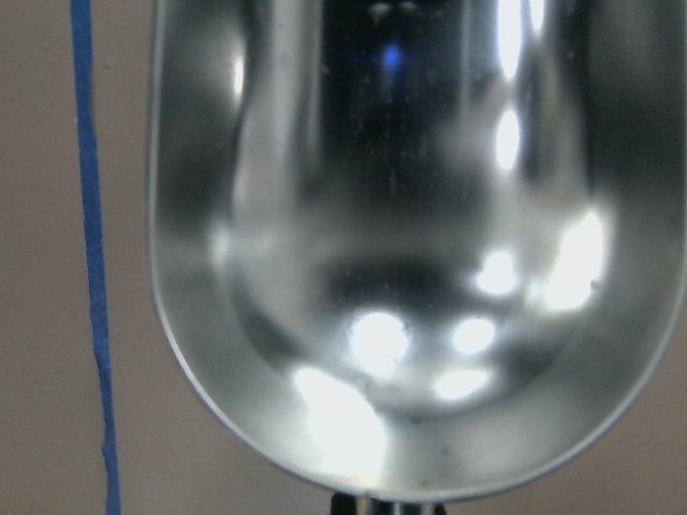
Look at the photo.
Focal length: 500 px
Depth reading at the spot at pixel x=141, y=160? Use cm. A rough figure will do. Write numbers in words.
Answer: twenty-six centimetres
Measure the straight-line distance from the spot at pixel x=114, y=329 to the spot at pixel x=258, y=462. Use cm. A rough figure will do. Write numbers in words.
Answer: twelve centimetres
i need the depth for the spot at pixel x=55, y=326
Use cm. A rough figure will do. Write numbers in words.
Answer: twenty-eight centimetres
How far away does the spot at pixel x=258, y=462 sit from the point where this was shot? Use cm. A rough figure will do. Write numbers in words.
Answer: thirty centimetres
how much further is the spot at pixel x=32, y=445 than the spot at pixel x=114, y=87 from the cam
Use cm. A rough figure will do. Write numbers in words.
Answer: five centimetres
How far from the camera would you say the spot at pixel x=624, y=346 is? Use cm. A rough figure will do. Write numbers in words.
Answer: seventeen centimetres
